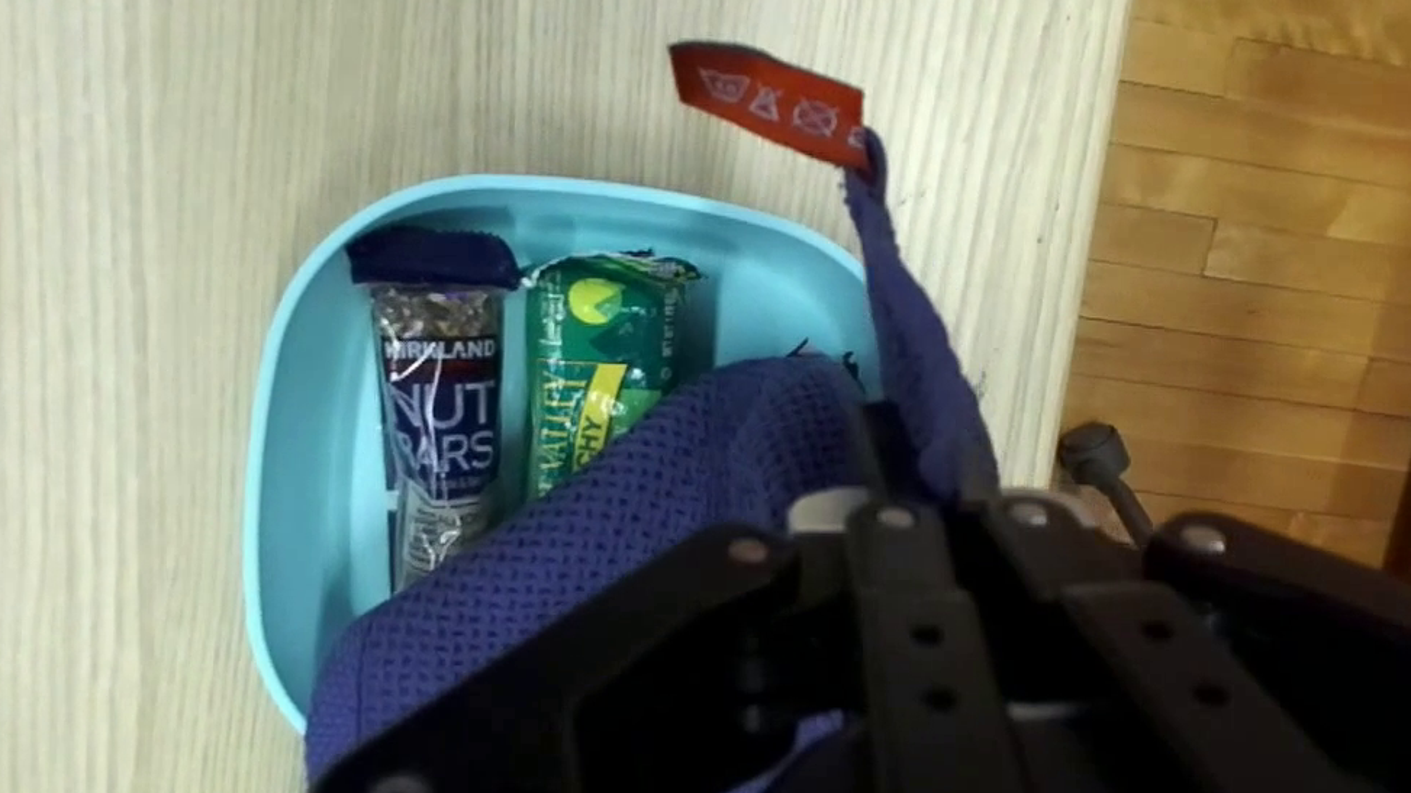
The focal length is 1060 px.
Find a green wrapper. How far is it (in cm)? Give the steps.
Location: (601, 296)
Opposite edges: (529, 376), (674, 374)
Apparent span = sqrt((674 - 529)**2 + (376 - 374)**2) = 145 px
Real span ~ 4.0 cm
Depth = focal length * real span / apparent span = 1060 * 4.0 / 145 = 29.2 cm
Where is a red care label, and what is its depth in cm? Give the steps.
Location: (780, 100)
Opposite edges: (758, 133), (785, 63)
Apparent span = sqrt((785 - 758)**2 + (133 - 63)**2) = 75 px
Real span ~ 2.1 cm
Depth = focal length * real span / apparent span = 1060 * 2.1 / 75 = 29.7 cm
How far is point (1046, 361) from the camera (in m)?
0.332
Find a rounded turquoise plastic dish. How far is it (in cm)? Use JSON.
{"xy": [780, 296], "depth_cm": 31.7}
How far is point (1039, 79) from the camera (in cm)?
31.4
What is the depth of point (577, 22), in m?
0.299
